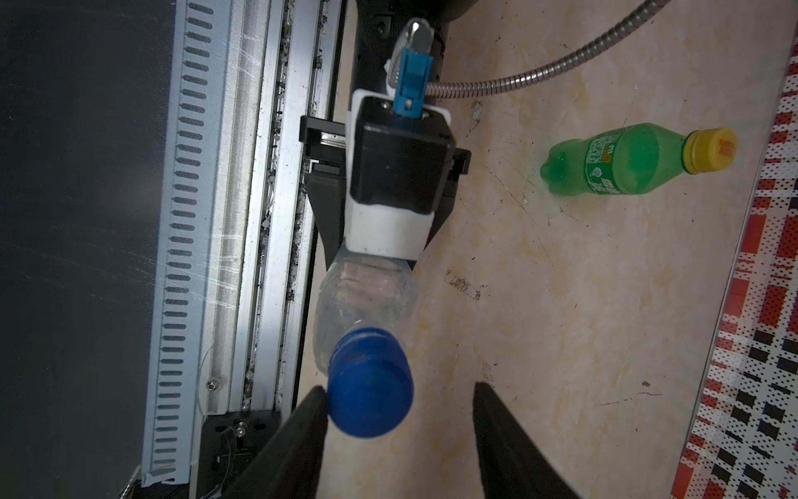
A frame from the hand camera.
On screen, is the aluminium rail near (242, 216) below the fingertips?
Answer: No.
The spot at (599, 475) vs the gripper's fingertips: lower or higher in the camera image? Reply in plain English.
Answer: The spot at (599, 475) is lower in the camera image.
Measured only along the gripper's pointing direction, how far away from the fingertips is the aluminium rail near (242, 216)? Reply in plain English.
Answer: 18.8 cm or so.
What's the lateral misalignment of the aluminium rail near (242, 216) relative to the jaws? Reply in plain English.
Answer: About 15.6 cm left.
